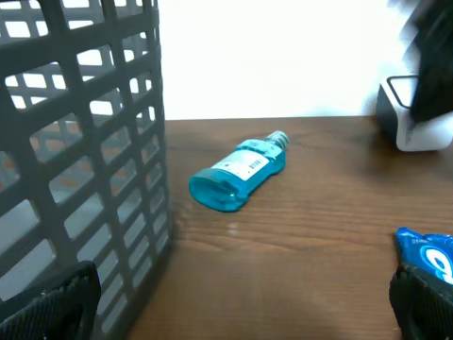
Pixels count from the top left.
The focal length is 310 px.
[request] Tell me the sideways offset of the blue Oreo pack relative to the end effector. In centimetres, please. No need to be exact.
[reply] 17 centimetres right, approximately.
[request] Tell me the sideways offset of the blue mouthwash bottle relative to the end effector. In centimetres, please. No need to be exact.
[reply] 2 centimetres left, approximately.
[request] Along the gripper's pointing direction, how far is the fingertip plane from the blue mouthwash bottle, in centimetres? No need to be exact.
[reply] It's 25 centimetres.
[request] Give the along-axis distance from the fingertip plane to the blue Oreo pack. In centimetres, please. No need to be exact.
[reply] That'd be 14 centimetres.
